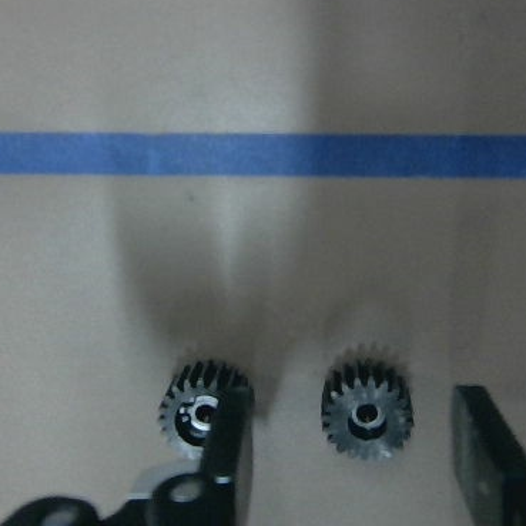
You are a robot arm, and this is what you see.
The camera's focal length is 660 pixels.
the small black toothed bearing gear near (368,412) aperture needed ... 0.021 m
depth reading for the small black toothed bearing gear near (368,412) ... 0.158 m
